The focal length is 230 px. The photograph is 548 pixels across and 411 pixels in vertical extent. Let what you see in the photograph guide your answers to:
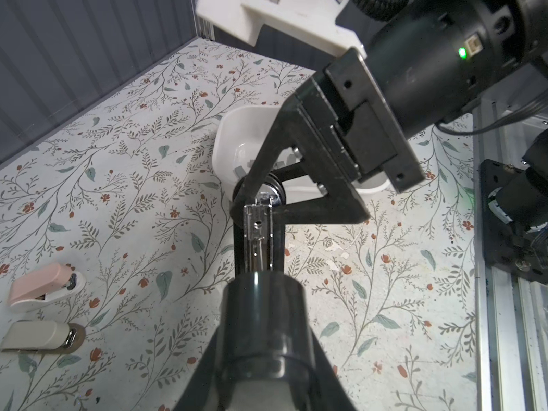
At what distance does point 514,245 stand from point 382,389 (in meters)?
0.26

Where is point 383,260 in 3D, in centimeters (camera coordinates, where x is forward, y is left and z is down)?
(31.5, -14.4, 6.8)

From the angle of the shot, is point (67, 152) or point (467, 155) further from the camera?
point (467, 155)

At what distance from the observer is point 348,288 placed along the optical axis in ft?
0.96

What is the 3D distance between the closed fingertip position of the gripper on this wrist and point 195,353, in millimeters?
194

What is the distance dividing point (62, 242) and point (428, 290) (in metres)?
0.48

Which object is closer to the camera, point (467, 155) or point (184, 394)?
point (184, 394)

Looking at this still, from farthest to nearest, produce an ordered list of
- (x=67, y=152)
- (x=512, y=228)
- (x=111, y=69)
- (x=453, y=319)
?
(x=111, y=69)
(x=67, y=152)
(x=512, y=228)
(x=453, y=319)

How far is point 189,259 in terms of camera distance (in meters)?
0.30

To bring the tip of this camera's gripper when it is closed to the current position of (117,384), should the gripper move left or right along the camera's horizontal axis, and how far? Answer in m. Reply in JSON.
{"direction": "left", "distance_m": 0.152}

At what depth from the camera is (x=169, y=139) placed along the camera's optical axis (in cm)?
41.6

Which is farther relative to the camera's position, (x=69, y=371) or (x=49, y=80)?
(x=49, y=80)

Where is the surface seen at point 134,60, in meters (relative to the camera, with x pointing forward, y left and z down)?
(0.543, 0.341, -0.330)

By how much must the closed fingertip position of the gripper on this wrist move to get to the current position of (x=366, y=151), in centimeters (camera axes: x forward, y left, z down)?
(1.9, -5.0, -7.5)

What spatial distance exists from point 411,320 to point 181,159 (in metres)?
0.39

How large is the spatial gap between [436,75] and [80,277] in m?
0.38

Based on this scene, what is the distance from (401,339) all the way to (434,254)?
0.407 feet

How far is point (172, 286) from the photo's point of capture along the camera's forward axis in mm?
278

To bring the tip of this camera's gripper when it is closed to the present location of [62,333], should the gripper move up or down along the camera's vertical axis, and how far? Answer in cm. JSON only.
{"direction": "down", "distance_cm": 6.7}

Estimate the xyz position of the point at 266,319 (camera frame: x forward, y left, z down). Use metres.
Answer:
(0.061, 0.002, 0.028)

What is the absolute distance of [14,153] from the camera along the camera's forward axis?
398 millimetres

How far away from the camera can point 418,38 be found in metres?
0.11

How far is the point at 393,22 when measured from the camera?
0.12 m

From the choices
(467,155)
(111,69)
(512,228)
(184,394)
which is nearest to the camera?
(184,394)

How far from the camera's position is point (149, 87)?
502 mm

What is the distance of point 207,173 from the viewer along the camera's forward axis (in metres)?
0.38

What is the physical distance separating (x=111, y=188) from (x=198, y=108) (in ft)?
0.74
